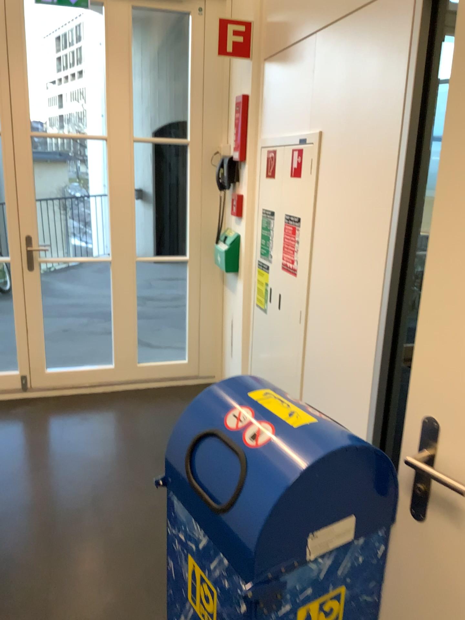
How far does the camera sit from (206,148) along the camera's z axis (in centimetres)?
349

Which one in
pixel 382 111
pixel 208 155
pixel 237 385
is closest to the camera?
pixel 237 385

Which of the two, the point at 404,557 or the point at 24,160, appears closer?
the point at 404,557

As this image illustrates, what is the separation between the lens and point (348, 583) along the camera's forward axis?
107cm

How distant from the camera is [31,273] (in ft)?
11.2

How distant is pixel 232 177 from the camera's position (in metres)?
3.25

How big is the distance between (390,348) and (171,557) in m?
1.01

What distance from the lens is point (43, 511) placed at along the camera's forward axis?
7.81 ft

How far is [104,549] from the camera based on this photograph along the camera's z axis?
2162mm

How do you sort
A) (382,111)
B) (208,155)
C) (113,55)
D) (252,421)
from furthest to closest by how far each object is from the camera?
1. (208,155)
2. (113,55)
3. (382,111)
4. (252,421)

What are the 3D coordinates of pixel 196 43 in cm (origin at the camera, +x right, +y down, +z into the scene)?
(-23, -167, 335)

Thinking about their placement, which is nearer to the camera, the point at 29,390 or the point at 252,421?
the point at 252,421

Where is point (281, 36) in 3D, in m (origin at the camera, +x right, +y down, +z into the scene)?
(0.24, -1.32, 2.56)

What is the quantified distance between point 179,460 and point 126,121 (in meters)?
2.69

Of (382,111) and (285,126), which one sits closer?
(382,111)

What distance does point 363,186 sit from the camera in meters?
1.89

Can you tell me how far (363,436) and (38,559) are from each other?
4.56 feet

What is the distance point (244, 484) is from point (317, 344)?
4.64 feet

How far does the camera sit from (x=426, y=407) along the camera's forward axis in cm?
102

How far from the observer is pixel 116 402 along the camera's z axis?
353 centimetres

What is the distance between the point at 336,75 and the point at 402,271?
2.84 feet

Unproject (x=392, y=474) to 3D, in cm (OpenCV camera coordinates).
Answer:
(37, 39, 118)

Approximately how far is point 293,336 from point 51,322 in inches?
122
